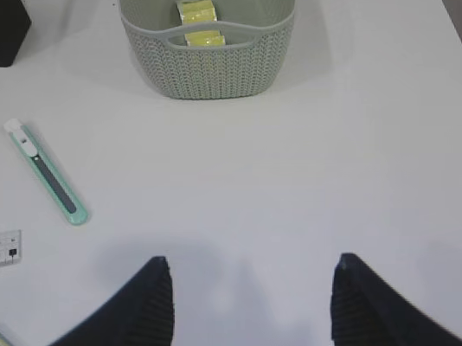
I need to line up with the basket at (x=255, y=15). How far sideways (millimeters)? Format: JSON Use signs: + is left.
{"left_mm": -15}

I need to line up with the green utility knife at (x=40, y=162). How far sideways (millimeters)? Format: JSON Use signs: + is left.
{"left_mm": 175}

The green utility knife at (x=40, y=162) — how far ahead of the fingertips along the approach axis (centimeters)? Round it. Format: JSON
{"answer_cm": 24}

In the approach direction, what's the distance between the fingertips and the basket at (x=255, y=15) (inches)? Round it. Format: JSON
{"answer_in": 17}

